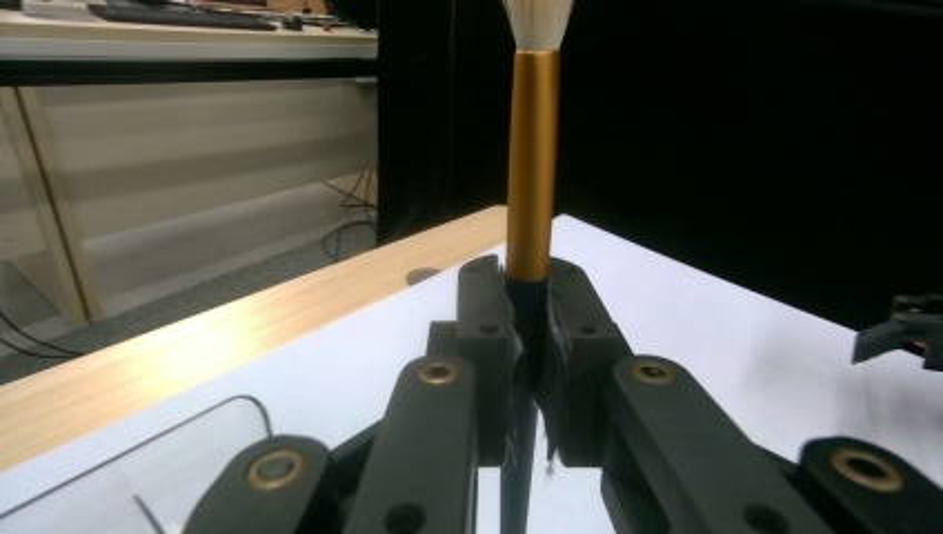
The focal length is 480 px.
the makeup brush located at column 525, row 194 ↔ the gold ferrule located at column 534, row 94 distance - 1.7 cm.
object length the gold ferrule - 4.1 cm.
